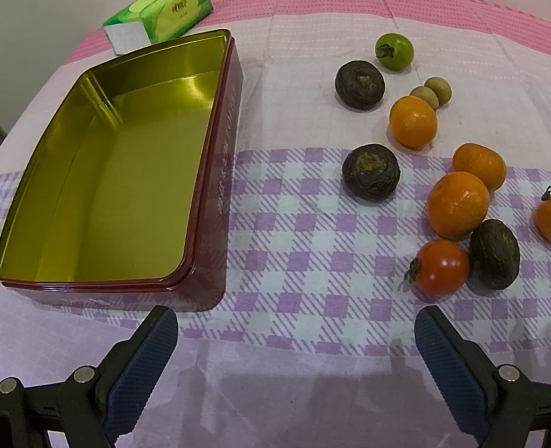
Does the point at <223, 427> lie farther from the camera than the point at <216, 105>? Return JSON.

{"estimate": false}

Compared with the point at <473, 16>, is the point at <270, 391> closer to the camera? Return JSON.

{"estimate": true}

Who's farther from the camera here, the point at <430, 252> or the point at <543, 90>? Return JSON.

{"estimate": "point at <543, 90>"}

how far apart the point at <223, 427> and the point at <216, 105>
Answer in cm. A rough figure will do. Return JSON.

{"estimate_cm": 19}

